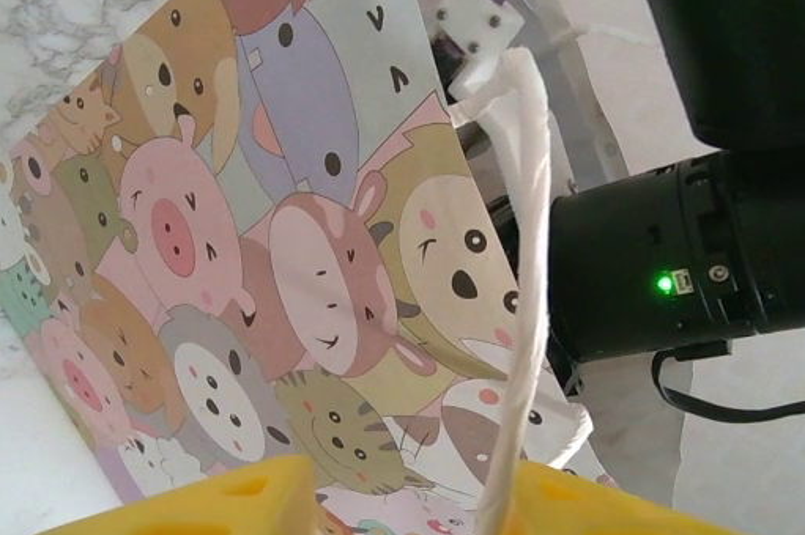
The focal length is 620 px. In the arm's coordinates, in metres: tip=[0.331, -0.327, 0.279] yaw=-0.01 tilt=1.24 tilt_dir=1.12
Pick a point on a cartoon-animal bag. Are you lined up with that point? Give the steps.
Cartoon-animal bag: at (235, 247)
Spot straight below the gripper: (405, 488)
Offset right in the picture ≈ 0.012 m, ignoring height (the point only appears left of the landing spot because of the viewpoint)
Offset up in the picture ≈ 0.082 m
Picture right, in the arm's axes = (cos(yaw), sin(yaw)) = (cos(-0.01), sin(-0.01)) = (1.000, -0.010)
Picture up, in the arm's axes = (-sin(yaw), cos(yaw)) = (0.010, 1.000)
Move = offset right · picture right + offset up · picture up = 0.012 · (1.000, -0.010) + 0.082 · (0.010, 1.000) = (0.013, 0.082) m
New position = tip + move = (0.331, -0.327) + (0.013, 0.082) = (0.344, -0.245) m
Distance to move = √(0.013² + 0.082²) = 0.083 m
Lined up (within 0.02 m)? 0.083 ≥ 0.02, so no
